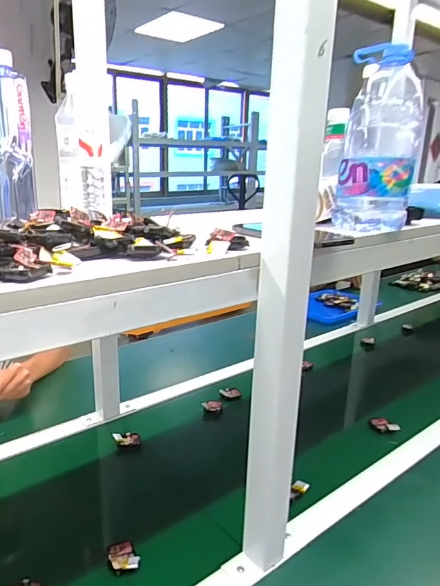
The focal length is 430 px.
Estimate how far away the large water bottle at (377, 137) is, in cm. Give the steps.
Opposite edges: (392, 42), (367, 231)
Actual size ≈ 27.1 cm
Size in the image = √((392 − 367)² + (231 − 42)²) = 191 px
Distance from the camera = focal length × actual size / size in the image = 430 × 27.1 / 191 = 61.0 cm
